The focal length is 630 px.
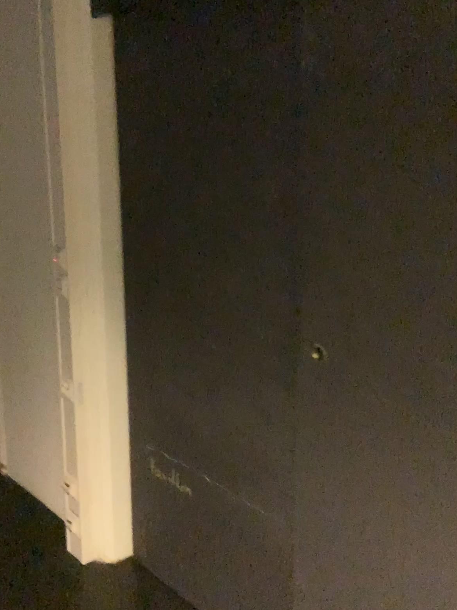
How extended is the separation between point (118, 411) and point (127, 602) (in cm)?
67

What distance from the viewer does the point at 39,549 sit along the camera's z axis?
2.60 meters

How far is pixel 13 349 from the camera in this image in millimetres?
2977

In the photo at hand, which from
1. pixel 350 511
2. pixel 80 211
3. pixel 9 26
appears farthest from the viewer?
pixel 9 26

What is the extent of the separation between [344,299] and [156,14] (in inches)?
43.2

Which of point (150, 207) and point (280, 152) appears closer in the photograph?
point (280, 152)

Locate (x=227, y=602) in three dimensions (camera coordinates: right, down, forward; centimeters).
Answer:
(0, 97, 211)

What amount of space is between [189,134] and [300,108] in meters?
0.48

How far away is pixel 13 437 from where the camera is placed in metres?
3.12

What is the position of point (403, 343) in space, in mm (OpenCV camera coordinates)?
(385, 84, 1405)

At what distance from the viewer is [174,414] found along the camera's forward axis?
7.13ft

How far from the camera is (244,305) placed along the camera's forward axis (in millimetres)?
1816

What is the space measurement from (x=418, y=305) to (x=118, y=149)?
4.15 ft

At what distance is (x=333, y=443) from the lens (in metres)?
1.60

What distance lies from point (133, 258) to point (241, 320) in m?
0.58

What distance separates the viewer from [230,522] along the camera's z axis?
2.02m

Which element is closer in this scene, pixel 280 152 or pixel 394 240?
pixel 394 240

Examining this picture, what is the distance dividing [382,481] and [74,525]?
143cm

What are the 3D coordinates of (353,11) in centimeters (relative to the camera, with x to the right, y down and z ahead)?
(27, -64, 136)

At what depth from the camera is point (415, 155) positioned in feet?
4.30

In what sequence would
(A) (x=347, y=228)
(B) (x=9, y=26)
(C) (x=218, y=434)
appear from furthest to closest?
(B) (x=9, y=26) → (C) (x=218, y=434) → (A) (x=347, y=228)

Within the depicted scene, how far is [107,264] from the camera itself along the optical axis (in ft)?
7.36

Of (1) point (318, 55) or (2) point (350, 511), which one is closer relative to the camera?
(1) point (318, 55)
